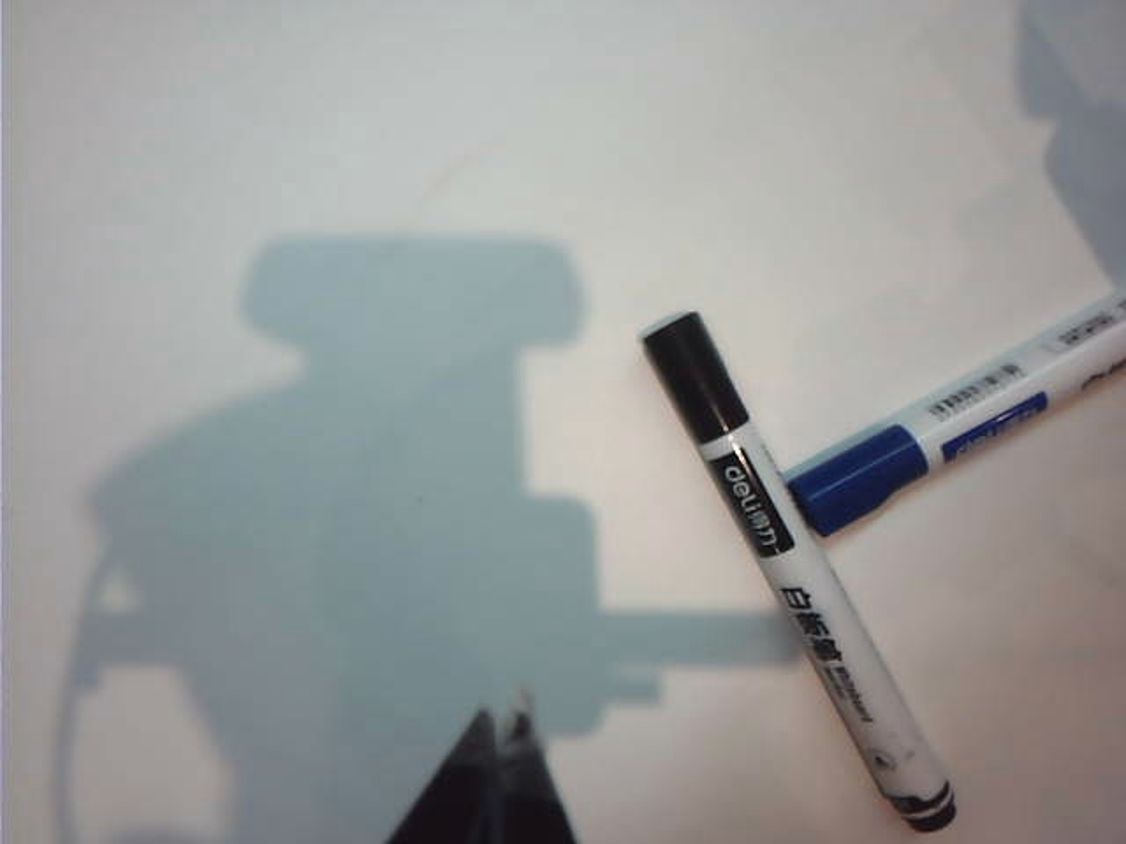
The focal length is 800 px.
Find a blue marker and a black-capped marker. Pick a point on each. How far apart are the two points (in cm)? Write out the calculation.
Blue marker: at (850, 479), depth ≈ 19.6 cm
Black-capped marker: at (908, 774), depth ≈ 19.8 cm
Gap in the image plane ≈ 7.5 cm
Depth gap = 19.8 - 19.6 = 0.2 cm
Total distance = √(gap in the image plane² + depth gap²) = √(7.5² + 0.2²) = 7.5 cm
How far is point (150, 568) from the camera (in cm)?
21.5
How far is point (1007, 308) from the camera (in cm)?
20.9
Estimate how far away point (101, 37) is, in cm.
21.0
